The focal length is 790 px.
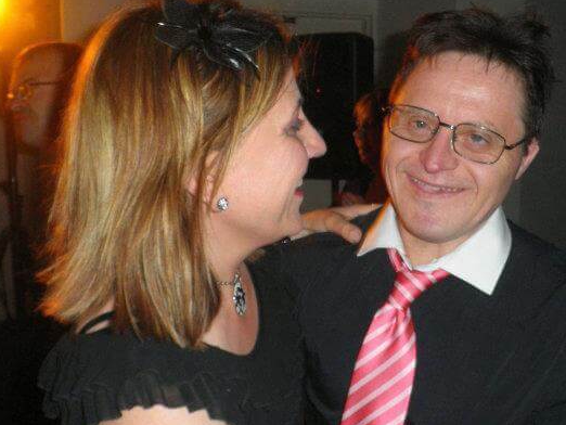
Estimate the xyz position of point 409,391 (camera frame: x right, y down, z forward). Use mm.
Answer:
(229, 325, 1411)

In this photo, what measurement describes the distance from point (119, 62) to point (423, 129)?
2.16 ft

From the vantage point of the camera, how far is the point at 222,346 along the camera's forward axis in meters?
1.27

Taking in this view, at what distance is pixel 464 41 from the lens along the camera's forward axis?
62.3 inches

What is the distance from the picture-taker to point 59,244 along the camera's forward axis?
55.0 inches

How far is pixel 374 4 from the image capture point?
18.8 ft

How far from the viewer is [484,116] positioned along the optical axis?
156 cm

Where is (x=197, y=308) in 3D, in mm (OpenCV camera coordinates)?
(-131, 148, 1218)

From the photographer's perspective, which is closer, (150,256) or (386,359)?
(150,256)

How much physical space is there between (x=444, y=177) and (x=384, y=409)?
469 mm

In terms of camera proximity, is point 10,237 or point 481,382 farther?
point 10,237

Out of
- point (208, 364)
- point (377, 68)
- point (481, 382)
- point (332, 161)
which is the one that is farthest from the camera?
point (377, 68)

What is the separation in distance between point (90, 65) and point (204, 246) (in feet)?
1.10

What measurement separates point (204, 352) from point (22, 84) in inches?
95.3

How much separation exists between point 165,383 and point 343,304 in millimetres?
604

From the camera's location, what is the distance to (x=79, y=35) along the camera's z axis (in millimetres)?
5014

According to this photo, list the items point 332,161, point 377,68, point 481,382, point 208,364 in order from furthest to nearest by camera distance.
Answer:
point 377,68
point 332,161
point 481,382
point 208,364

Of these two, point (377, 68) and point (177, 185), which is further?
point (377, 68)

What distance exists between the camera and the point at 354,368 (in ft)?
4.94

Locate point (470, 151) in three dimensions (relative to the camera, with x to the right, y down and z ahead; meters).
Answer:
(0.37, -0.12, 1.57)

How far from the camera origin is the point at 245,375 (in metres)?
1.25

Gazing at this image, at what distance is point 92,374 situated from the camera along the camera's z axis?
112cm

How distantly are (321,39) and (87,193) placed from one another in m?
3.32
